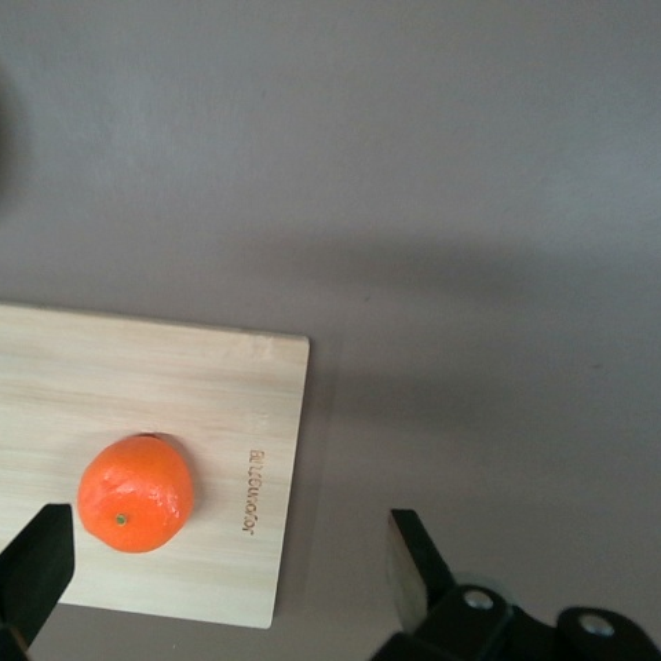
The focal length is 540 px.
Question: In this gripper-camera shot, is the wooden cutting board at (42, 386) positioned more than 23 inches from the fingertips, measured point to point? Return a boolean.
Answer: False

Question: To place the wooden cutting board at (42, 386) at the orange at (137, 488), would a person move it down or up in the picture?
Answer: Down

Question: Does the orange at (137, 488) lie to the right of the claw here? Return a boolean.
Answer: False

